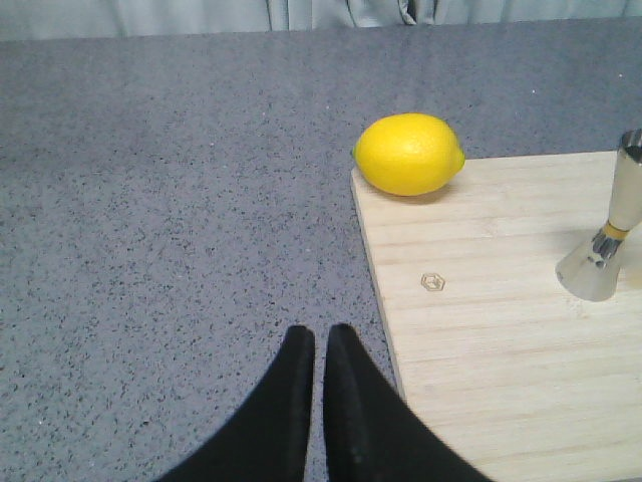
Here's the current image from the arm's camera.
### Could you check if point column 425, row 417 is closer to the camera than 120 mm? Answer yes or no.
no

### Given point column 23, row 207 and point column 436, row 53, return the one farther from the camera.
point column 436, row 53

### What depth does the camera see point column 55, row 334 at in millimetres? A rough figure will do. Number only.
346

### Point column 53, row 203 is how far from the camera in millimetres? A rough figure will do. Number only.
440

### Compared with point column 449, row 279, is point column 403, row 54 closer to the camera? Answer yes or no.
no

